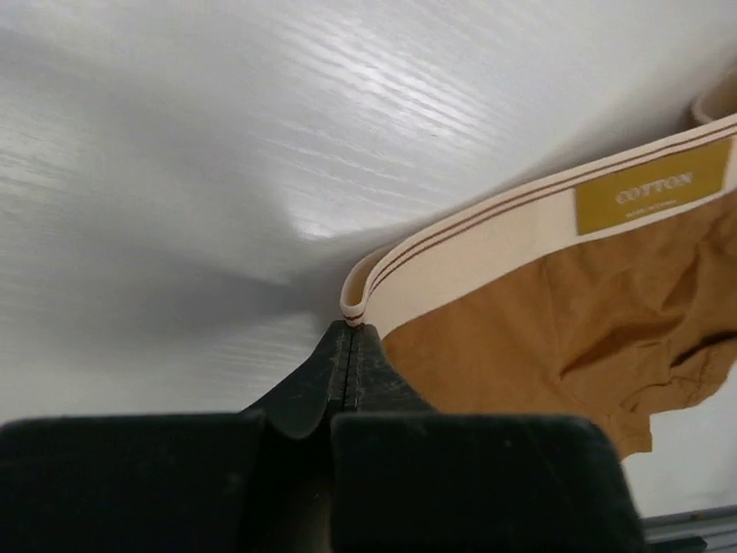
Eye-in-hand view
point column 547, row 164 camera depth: 7 in
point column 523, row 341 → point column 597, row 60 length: 5 in
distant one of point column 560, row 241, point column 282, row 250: Point column 560, row 241
